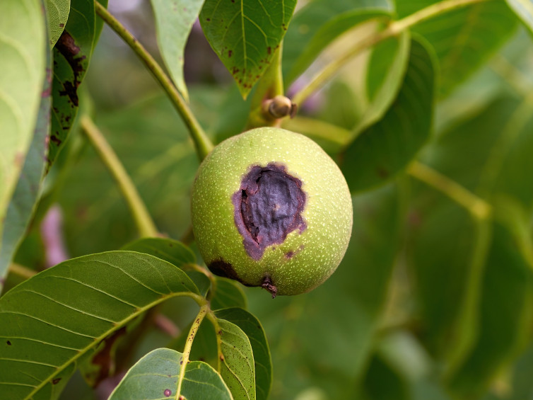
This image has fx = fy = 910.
Q: nearer the camera? the black lesion on walnut @ (268, 207) or the stem of leaf @ (120, 179)
A: the black lesion on walnut
Q: From where the camera sits, does the spot at pixel (225, 253) lie nearer than the spot at pixel (478, 44)?
A: yes
Q: Looking at this photo, what's the depth of the green walnut @ (271, 211) in centimetres?
A: around 22.5 cm
Q: Nearer to camera: the spot at pixel (257, 2), or the spot at pixel (503, 101)?
A: the spot at pixel (257, 2)
